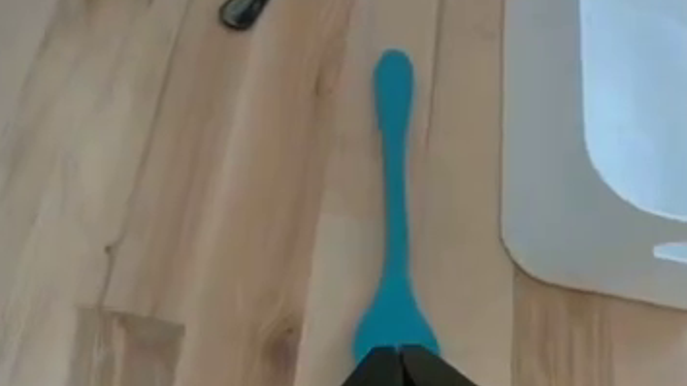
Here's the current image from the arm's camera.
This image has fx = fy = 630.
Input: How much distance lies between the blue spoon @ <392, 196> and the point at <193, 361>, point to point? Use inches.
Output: 4.3
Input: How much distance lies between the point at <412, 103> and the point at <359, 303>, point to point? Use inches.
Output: 4.2
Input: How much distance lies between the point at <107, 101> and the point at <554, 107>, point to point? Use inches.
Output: 7.2
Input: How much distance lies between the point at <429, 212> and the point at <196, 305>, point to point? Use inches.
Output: 4.3
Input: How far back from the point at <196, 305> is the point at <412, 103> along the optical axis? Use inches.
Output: 2.6
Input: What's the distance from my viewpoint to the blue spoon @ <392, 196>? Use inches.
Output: 10.9
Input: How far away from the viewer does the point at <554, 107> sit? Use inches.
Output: 9.4
